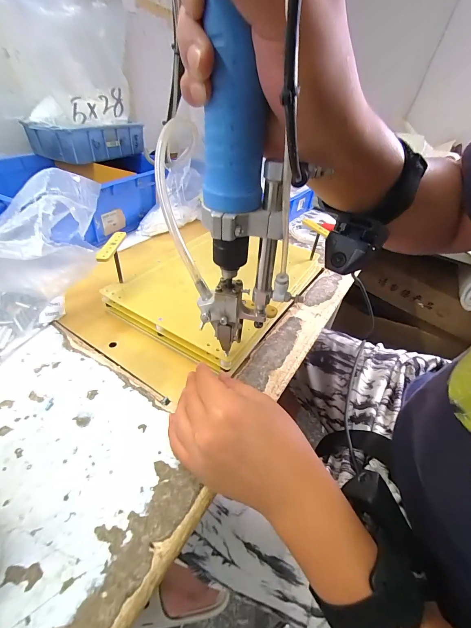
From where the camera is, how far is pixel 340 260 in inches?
8.79

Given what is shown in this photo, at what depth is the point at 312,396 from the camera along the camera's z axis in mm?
513

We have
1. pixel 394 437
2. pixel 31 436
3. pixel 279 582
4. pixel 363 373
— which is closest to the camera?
pixel 31 436

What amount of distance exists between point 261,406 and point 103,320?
0.807ft

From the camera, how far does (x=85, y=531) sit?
0.195m

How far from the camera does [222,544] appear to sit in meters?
0.312

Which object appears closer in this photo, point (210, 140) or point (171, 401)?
point (210, 140)

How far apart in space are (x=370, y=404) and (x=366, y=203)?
0.310 meters

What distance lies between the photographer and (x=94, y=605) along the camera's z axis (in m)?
0.169

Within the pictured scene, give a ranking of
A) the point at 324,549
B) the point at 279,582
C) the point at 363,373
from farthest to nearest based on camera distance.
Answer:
1. the point at 363,373
2. the point at 279,582
3. the point at 324,549

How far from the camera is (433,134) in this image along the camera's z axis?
1.118 meters

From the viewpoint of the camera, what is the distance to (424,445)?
0.273 meters

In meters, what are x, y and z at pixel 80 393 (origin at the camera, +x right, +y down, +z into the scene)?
(-0.153, 0.078, 0.277)

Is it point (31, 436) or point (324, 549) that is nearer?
point (324, 549)

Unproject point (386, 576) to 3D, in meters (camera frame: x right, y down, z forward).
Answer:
(0.096, 0.168, 0.179)

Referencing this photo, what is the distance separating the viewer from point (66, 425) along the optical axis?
251 millimetres

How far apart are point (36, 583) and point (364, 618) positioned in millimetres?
202

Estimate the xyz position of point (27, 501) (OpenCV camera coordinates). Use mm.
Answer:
(-153, 138, 206)

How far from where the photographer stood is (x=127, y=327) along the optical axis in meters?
0.356

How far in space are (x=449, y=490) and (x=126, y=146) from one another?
746mm

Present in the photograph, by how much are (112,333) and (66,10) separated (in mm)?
480

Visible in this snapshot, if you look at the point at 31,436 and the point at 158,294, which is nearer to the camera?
the point at 31,436

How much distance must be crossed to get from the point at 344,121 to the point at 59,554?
315mm
